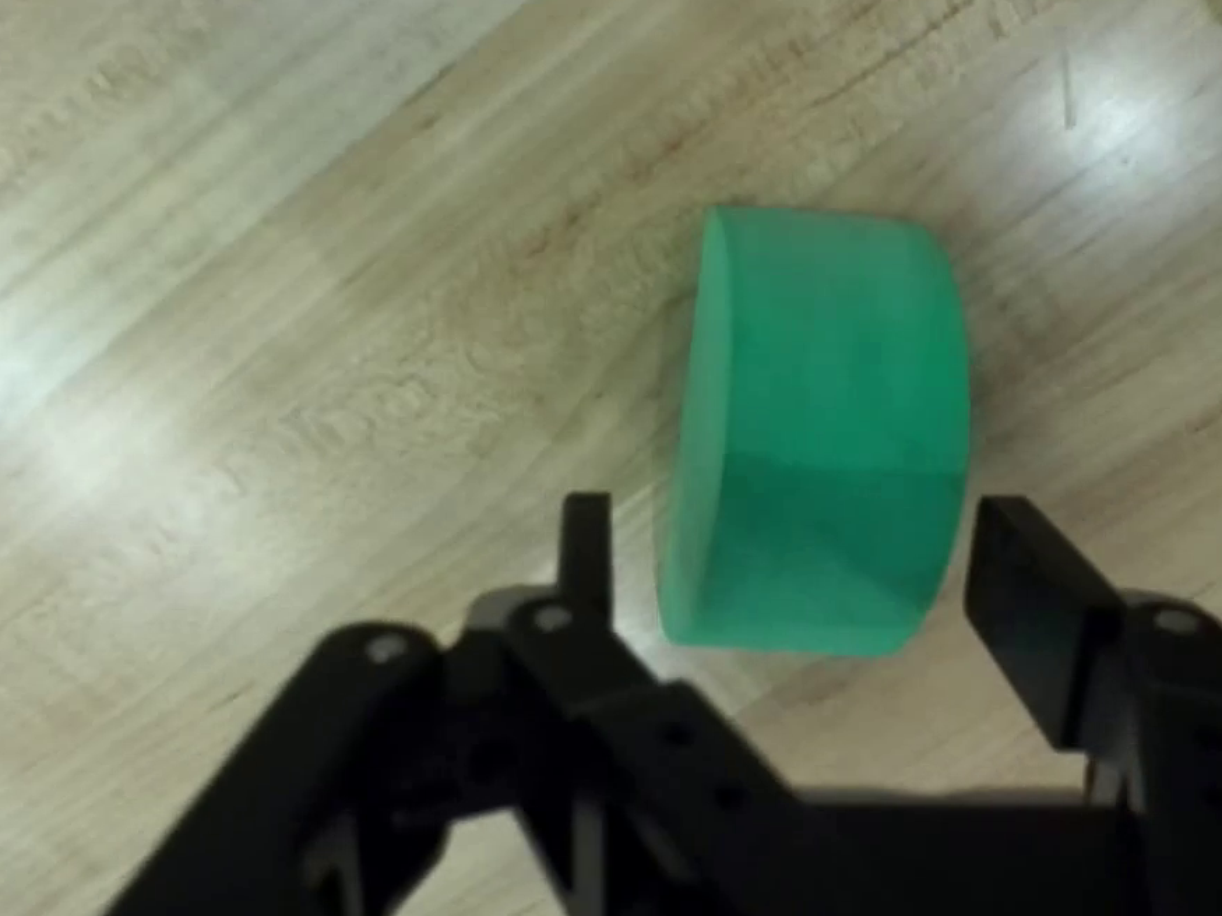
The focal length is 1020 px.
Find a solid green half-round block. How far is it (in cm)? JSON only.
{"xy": [820, 451], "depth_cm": 14.8}
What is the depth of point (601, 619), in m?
0.12
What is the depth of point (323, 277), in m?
0.19
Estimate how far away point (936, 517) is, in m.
0.15
